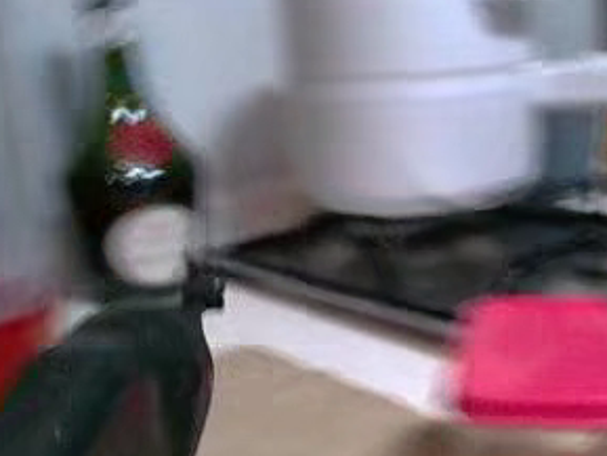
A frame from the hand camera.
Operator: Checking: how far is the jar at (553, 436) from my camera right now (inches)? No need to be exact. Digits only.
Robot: 10
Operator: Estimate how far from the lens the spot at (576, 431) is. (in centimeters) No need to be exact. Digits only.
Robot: 25
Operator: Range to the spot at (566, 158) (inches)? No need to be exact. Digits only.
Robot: 30
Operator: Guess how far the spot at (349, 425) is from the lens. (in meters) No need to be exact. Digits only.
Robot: 0.39
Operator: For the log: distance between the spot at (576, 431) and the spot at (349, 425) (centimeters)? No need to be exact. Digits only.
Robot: 16
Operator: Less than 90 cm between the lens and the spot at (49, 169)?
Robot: Yes.
